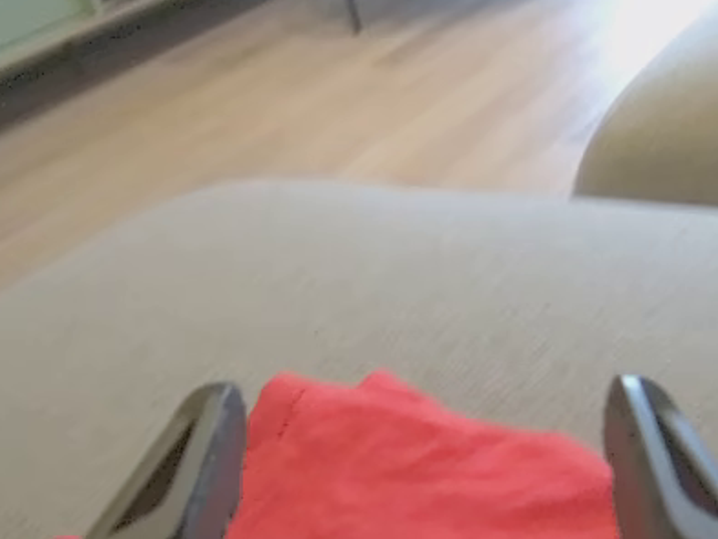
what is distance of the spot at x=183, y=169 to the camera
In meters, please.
1.797 m

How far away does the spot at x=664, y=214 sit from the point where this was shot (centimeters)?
44.6 cm

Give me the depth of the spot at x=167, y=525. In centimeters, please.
8.2 cm

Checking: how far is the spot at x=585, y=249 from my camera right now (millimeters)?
428 mm

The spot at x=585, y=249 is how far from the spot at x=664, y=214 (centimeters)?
5.1 cm

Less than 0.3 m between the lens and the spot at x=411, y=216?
No

